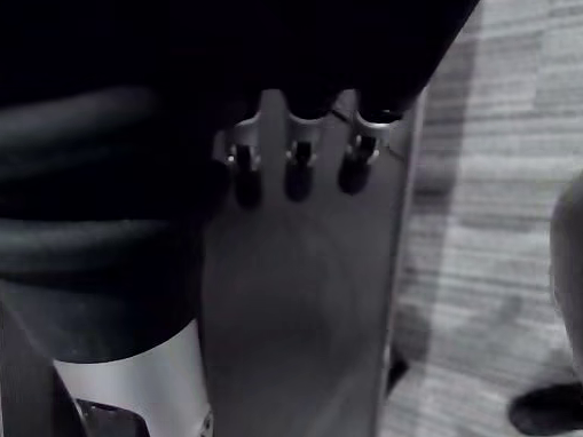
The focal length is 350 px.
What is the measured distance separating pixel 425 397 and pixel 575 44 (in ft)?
1.927

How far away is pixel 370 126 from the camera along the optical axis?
0.401 feet

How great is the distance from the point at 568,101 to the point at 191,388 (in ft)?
1.992

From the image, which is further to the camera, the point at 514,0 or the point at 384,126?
the point at 514,0

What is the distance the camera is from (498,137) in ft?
1.725

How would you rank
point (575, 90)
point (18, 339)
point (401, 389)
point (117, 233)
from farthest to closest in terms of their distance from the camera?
point (401, 389) > point (575, 90) > point (18, 339) > point (117, 233)

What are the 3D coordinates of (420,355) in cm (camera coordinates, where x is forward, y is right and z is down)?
(58.8, 23.2, 24.5)

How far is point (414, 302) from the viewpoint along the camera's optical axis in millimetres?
599

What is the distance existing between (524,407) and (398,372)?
0.655 feet

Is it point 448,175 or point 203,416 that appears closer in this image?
point 203,416

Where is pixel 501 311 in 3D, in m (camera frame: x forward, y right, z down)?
(0.516, 0.329, 0.146)

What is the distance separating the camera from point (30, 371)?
105 mm

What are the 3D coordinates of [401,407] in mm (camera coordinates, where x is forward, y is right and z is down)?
(605, 205, 353)

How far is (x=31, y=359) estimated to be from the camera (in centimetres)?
10.4

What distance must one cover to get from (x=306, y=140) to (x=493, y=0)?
0.584 m

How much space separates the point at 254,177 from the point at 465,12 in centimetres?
8.9

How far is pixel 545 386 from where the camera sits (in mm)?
477

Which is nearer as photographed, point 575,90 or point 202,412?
point 202,412

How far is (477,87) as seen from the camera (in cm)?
54.7

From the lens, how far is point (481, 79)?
544mm

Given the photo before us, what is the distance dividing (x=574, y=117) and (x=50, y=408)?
2.048 feet

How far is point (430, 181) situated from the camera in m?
0.588

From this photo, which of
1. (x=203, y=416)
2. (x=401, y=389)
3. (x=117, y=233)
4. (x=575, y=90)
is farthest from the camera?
(x=401, y=389)
